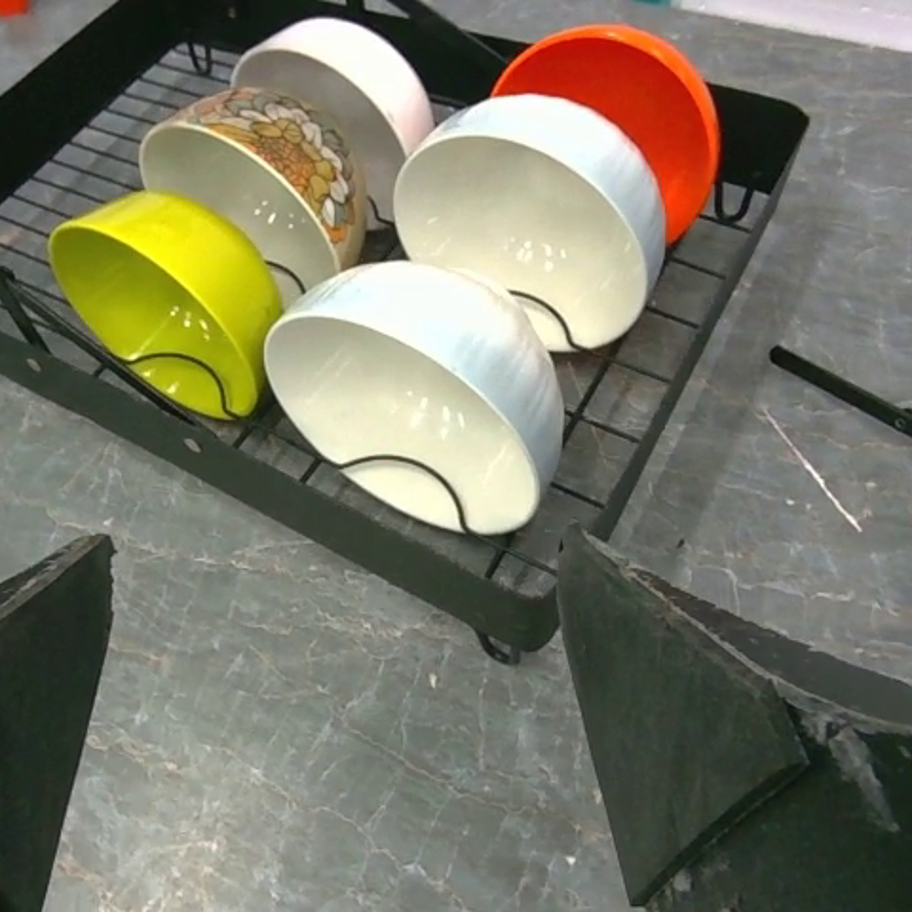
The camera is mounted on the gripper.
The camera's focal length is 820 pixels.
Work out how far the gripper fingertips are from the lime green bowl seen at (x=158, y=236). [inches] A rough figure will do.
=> 8in
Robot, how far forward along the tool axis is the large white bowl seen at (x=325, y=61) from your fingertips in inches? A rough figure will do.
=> 12in
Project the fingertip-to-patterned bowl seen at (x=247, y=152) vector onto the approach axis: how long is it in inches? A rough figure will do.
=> 9in
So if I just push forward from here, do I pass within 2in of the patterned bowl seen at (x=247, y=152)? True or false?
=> False
